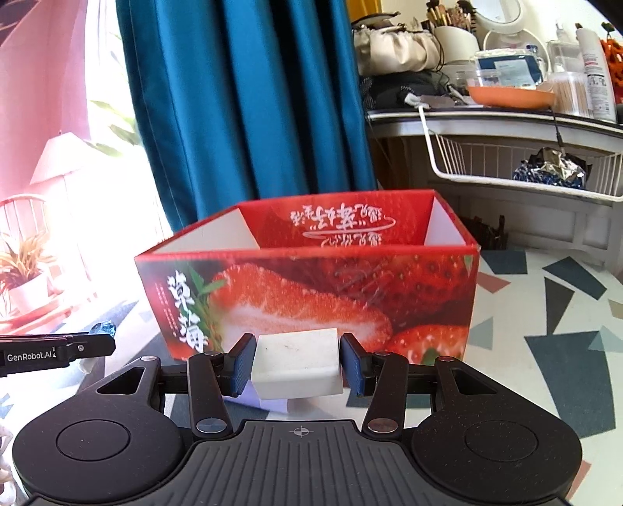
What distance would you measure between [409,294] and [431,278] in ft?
0.059

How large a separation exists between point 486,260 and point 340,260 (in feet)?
1.207

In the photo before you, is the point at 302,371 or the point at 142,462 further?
the point at 302,371

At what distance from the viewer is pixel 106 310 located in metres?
0.447

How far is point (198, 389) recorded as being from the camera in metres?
0.071

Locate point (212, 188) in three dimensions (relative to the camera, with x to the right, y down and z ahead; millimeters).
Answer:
(-170, -163, 536)

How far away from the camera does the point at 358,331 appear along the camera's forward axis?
0.207 meters

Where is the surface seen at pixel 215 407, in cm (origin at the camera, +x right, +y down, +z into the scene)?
(-2.0, 3.3, 6.4)

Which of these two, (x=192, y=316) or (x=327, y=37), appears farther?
(x=327, y=37)

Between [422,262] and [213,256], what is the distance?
15.2 centimetres

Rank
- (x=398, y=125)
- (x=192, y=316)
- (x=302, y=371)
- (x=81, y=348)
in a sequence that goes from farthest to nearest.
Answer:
(x=398, y=125)
(x=192, y=316)
(x=81, y=348)
(x=302, y=371)

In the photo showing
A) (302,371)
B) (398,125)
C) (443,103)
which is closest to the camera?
(302,371)

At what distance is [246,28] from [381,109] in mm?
264

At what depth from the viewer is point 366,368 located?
95 mm

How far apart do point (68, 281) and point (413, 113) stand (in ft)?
3.111

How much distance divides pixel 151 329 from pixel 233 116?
37.4 cm

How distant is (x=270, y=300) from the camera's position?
220 mm

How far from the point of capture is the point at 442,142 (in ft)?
1.338

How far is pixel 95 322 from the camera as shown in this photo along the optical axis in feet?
1.344

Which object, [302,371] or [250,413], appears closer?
[302,371]

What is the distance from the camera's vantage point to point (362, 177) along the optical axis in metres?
0.469

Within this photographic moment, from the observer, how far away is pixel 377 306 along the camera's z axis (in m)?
0.193

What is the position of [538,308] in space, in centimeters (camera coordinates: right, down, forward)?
(29.8, 4.5, 26.9)
